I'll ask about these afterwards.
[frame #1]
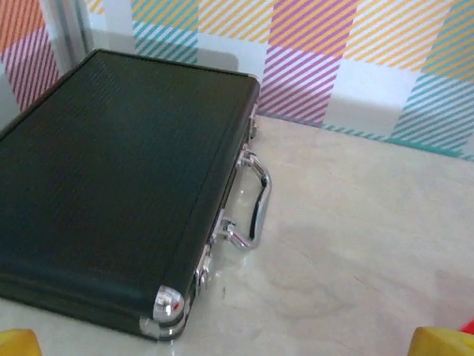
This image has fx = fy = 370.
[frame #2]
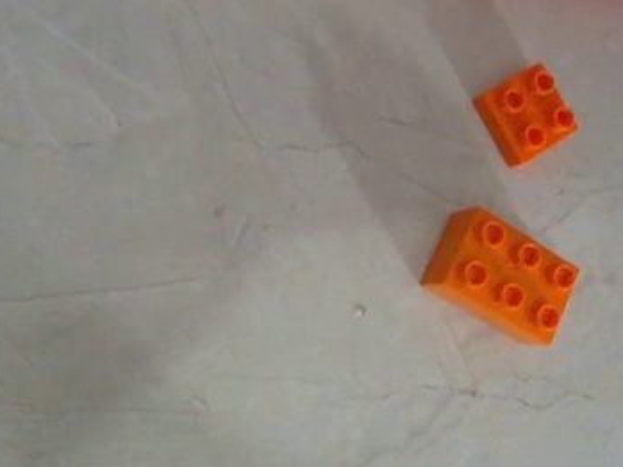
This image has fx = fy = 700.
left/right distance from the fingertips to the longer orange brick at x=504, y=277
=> 0.069 meters to the right
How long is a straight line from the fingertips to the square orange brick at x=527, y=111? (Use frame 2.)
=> 0.211 meters
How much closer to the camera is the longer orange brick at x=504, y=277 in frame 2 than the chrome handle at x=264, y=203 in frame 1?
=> 0.109 meters
